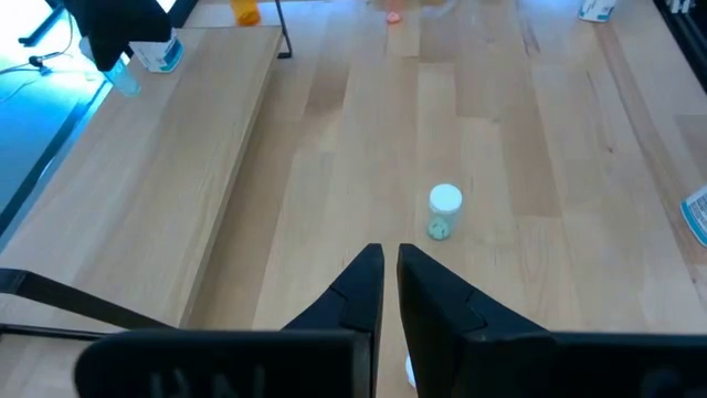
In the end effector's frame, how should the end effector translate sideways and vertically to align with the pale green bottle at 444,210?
Right: 2.4 inches and down: 2.0 inches
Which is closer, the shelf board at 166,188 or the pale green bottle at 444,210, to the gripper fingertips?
The pale green bottle
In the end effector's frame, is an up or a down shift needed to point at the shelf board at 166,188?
Down
